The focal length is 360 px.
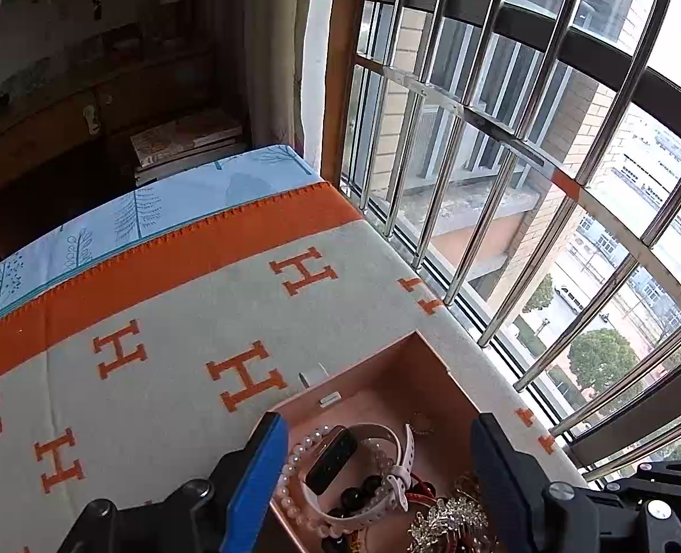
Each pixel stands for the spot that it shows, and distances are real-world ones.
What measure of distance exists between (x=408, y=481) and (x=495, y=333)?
53.2 cm

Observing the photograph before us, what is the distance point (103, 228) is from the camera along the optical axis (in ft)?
1.16

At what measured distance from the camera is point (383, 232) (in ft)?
2.91

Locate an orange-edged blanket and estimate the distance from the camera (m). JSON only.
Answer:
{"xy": [156, 343], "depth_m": 0.258}

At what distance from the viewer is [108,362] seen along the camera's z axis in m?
0.24

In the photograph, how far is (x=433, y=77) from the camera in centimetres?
57.9

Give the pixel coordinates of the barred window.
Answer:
[579, 128]

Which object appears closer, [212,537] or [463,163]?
[212,537]

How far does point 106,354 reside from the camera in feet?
0.81

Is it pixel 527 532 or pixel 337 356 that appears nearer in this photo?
pixel 527 532

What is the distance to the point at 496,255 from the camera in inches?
23.68

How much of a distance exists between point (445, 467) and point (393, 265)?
186 millimetres

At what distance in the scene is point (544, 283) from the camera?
0.50 meters

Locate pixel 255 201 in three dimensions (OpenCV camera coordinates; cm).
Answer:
(-9.4, -8.4, 38.2)

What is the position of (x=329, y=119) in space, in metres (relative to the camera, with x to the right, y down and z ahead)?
(-0.035, -0.394, 0.832)

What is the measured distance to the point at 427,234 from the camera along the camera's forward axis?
734 millimetres

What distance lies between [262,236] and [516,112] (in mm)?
413

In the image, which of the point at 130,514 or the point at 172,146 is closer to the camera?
the point at 130,514

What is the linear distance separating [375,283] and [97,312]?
0.851ft
